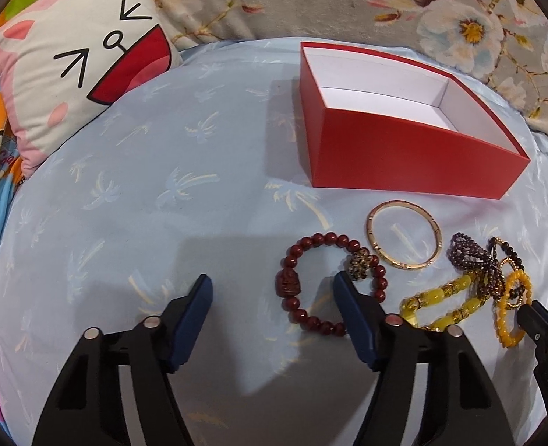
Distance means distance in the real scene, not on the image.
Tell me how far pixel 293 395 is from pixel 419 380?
0.242 feet

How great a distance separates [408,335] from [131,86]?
45.4cm

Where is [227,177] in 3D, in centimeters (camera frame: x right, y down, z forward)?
(-3.5, -3.5, 16.9)

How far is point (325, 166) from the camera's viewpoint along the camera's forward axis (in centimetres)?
14.1

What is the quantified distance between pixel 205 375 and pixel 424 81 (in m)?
0.39

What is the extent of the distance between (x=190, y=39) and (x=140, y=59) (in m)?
0.15

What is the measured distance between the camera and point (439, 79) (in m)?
0.21

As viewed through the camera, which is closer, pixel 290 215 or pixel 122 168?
pixel 290 215

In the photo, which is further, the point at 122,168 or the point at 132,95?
the point at 132,95

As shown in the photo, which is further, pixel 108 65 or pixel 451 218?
pixel 108 65

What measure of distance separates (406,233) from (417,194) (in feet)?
0.14

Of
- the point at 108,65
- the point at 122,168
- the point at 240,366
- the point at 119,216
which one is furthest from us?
the point at 108,65

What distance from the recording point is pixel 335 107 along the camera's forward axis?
226 millimetres

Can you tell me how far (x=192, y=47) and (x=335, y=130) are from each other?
45.4cm

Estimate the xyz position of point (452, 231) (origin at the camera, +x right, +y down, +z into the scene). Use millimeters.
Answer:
(140, 8, 137)

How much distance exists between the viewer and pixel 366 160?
0.432ft

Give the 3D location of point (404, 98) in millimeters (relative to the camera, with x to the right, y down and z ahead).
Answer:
(184, -172, 244)

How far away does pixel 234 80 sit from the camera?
0.27 m

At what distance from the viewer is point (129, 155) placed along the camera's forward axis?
0.19 metres

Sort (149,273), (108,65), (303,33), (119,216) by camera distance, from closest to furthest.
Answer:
(149,273)
(119,216)
(108,65)
(303,33)

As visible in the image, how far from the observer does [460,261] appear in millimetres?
120

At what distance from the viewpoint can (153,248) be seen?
0.443ft

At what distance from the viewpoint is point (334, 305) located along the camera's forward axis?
116 millimetres
